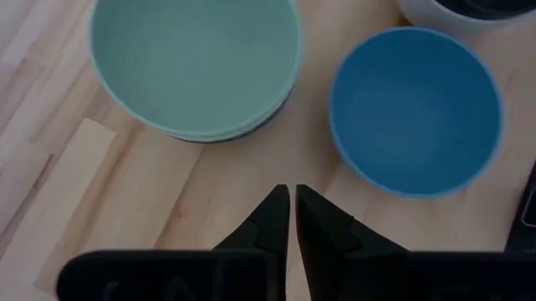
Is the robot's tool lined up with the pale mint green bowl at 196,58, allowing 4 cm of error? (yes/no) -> no
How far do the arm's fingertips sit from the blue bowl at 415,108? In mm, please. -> About 244 mm.
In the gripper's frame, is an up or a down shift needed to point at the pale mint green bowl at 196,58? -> Go up.
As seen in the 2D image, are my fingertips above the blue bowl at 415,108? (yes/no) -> No.
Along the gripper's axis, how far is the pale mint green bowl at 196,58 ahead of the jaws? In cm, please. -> 15.9 cm along the approach axis.
